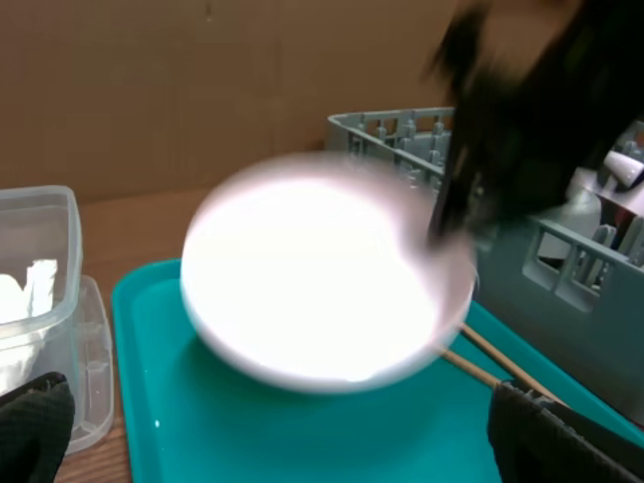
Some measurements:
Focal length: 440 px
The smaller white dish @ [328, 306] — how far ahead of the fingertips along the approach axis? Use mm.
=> Approximately 147 mm.
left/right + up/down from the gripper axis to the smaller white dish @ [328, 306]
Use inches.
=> Go 1.1 in right and 3.0 in down.
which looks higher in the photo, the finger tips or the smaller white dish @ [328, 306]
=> The smaller white dish @ [328, 306] is higher in the photo.
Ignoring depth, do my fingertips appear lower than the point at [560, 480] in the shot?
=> No.
